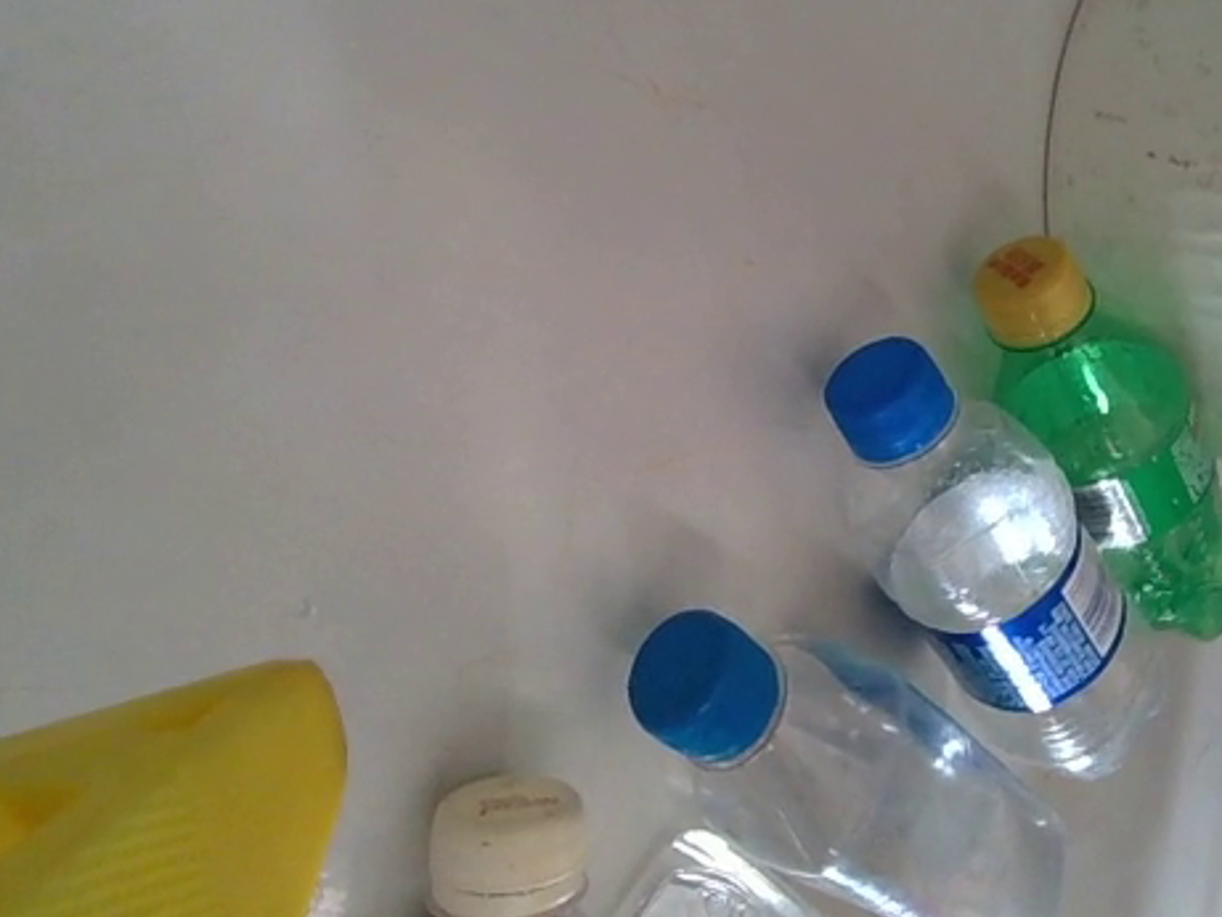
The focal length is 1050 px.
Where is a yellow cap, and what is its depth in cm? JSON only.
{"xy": [1029, 284], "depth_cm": 28.8}
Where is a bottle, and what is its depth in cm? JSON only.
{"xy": [831, 769], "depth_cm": 24.9}
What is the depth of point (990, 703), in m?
0.306
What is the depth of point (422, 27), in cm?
20.6
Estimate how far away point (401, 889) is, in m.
0.223
